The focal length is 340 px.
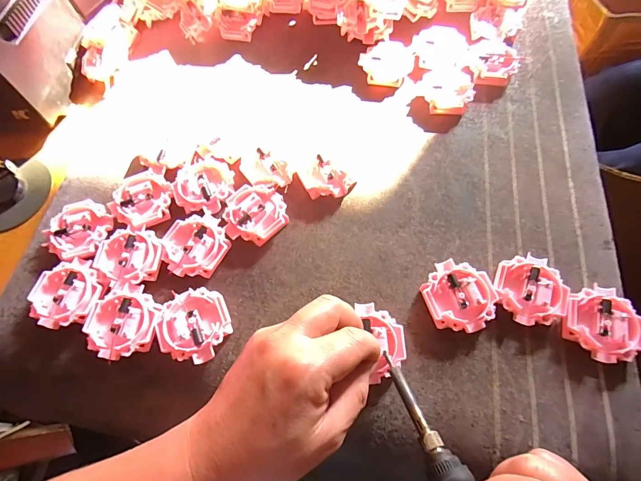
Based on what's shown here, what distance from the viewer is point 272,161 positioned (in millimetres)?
318

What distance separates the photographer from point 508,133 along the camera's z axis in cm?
34.0

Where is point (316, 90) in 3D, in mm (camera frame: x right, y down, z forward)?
(-5, -161, 368)

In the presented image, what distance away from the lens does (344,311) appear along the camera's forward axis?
0.22m

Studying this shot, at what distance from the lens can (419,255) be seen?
0.29 meters

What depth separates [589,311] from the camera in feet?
0.84

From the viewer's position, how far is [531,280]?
26.6 centimetres

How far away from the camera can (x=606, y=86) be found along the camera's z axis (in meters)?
0.66

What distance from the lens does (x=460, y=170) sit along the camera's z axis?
1.063 ft

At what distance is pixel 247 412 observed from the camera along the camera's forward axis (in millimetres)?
182

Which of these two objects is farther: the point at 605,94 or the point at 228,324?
the point at 605,94

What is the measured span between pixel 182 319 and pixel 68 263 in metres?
0.11

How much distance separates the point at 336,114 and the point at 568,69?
26.1 centimetres

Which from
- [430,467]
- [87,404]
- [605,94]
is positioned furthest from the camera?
[605,94]

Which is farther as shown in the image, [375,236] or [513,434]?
[375,236]

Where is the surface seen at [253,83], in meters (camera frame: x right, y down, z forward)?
(-0.073, -0.171, 0.375)

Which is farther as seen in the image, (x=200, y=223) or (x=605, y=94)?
(x=605, y=94)

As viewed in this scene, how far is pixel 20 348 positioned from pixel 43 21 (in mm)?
315

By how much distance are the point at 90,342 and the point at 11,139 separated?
252mm

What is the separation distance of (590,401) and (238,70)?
17.27 inches

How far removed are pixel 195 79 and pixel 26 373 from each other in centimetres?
31.8

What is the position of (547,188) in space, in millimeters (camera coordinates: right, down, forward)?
(206, -47, 313)

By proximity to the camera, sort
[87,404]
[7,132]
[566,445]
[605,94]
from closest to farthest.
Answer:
[566,445] < [87,404] < [7,132] < [605,94]
